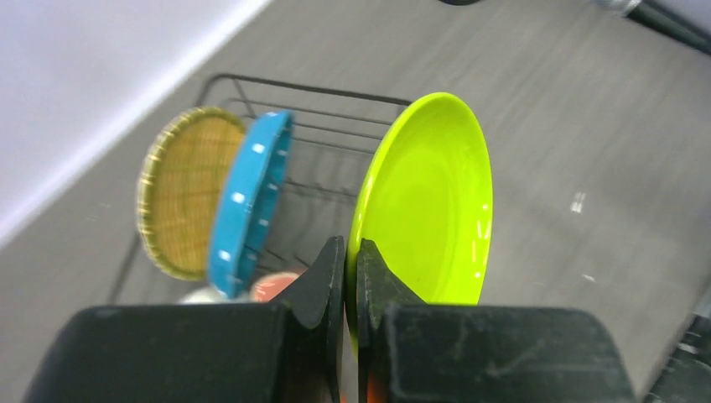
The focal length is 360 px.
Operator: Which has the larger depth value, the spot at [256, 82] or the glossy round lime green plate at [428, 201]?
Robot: the spot at [256, 82]
